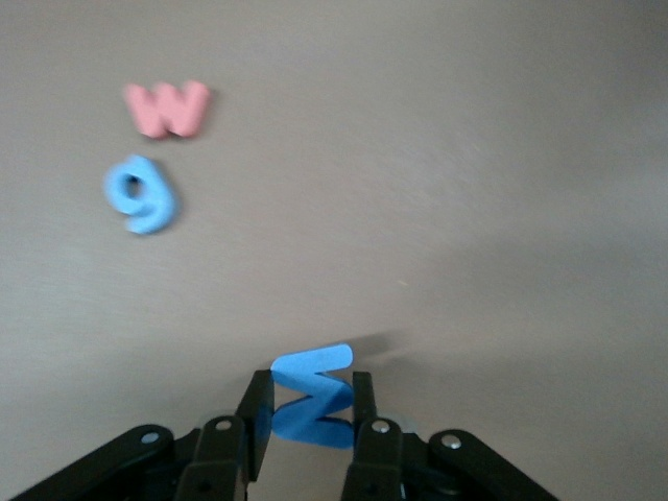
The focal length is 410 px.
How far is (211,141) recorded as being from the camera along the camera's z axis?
0.189m

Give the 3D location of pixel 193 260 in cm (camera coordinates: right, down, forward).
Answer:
(-6.7, 0.2, 18.8)

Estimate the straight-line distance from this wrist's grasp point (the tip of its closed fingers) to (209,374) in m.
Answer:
0.054

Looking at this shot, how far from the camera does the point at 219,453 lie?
10.3cm

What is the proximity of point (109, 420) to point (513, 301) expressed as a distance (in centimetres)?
19.4

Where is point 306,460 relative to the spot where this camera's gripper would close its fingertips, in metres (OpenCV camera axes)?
(-0.004, 0.031, 0.018)

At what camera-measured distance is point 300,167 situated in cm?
18.8

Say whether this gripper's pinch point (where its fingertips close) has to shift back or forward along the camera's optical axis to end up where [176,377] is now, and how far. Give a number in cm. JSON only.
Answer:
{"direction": "forward", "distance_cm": 2.2}

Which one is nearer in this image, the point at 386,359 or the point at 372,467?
the point at 372,467

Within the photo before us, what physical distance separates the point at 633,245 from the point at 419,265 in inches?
3.82

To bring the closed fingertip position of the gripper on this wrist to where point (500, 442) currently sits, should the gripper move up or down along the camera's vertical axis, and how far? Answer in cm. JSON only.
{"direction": "down", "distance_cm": 2.1}

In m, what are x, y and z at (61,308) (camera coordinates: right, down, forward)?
(-0.130, 0.025, 0.189)

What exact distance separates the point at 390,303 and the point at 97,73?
17.7 centimetres

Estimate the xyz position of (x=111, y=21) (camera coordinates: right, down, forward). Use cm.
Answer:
(-10.9, -11.2, 19.3)

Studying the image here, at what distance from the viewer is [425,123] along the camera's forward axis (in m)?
0.187

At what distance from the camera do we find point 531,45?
186 millimetres

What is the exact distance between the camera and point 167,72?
19.1cm

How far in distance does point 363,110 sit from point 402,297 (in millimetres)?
89

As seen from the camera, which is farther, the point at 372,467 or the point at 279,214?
the point at 279,214

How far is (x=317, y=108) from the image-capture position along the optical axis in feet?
0.618

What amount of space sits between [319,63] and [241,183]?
0.067m

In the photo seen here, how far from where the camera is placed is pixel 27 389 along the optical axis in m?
0.188

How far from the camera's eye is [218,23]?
191mm

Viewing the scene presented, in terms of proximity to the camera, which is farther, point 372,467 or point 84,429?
point 84,429

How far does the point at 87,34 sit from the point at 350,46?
0.416ft
